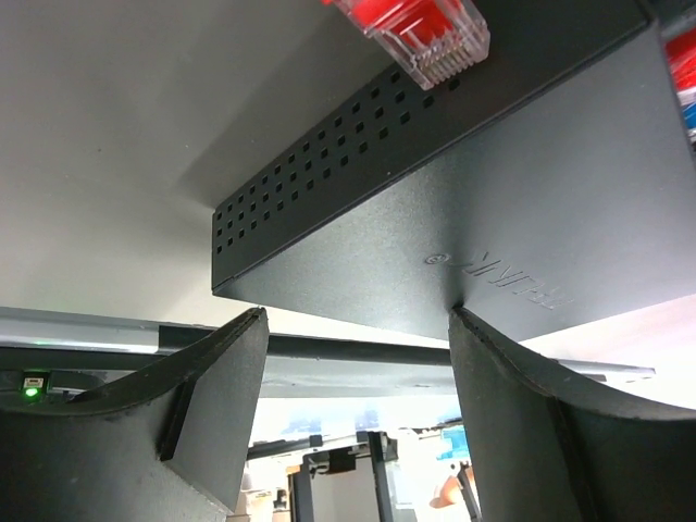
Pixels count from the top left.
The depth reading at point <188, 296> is 0.173m.
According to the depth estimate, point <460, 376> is 0.131m from the camera.
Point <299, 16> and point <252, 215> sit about 0.047m from each other.
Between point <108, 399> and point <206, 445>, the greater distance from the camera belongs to point <206, 445>.
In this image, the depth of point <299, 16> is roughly 0.071m.
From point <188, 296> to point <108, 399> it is 0.108m.
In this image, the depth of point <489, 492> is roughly 0.103m.
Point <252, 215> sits 0.103m from the camera.
